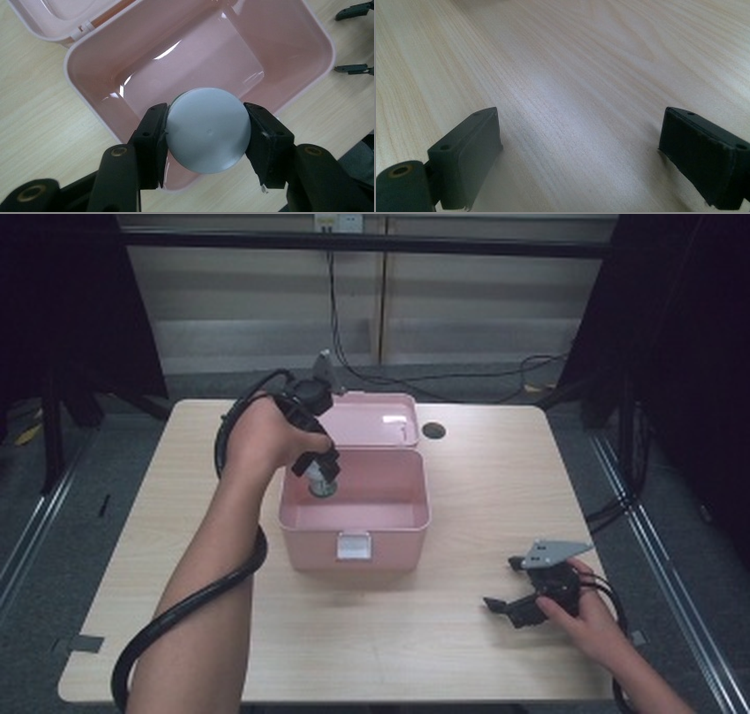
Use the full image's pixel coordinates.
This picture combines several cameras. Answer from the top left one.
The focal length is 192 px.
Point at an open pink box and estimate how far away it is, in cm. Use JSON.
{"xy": [90, 71], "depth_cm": 20.7}
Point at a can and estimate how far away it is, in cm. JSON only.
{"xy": [207, 130], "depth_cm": 8.5}
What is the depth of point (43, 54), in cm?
26.9
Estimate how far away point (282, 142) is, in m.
0.07
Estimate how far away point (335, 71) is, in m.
0.33
